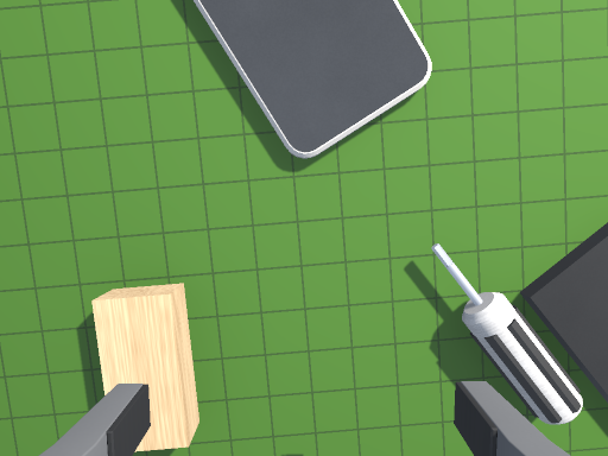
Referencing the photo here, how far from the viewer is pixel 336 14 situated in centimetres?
16.1

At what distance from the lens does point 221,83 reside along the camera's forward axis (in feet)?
0.56

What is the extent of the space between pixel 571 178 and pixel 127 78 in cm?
19.4

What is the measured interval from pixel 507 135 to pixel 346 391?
0.13m

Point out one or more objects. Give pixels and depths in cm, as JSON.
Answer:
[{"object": "block", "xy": [151, 356], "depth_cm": 16.3}, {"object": "screwdriver", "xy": [517, 352], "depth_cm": 16.3}]

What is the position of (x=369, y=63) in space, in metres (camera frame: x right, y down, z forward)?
(0.026, -0.066, 0.163)

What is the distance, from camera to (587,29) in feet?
0.56

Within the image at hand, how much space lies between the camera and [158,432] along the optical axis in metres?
0.17

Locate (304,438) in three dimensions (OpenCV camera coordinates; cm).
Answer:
(0.0, 9.7, 18.7)

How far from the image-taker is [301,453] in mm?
188

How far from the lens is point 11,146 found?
0.17 meters

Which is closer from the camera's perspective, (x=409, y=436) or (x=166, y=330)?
(x=166, y=330)

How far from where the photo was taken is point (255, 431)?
0.19 metres

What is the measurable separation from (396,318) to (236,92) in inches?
4.74

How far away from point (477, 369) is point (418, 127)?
0.367 feet

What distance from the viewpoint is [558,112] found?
0.570ft

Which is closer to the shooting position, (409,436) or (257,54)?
(257,54)
